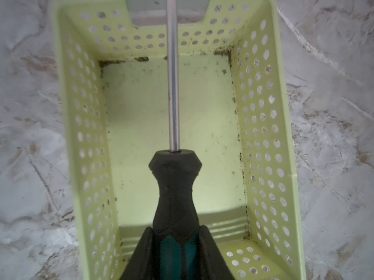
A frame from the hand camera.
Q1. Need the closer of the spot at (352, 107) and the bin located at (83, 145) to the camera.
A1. The bin located at (83, 145)

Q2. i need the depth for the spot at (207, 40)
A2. 20.1 cm

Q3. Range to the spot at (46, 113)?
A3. 19.8 cm

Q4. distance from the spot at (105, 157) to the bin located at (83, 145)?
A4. 4.8 cm

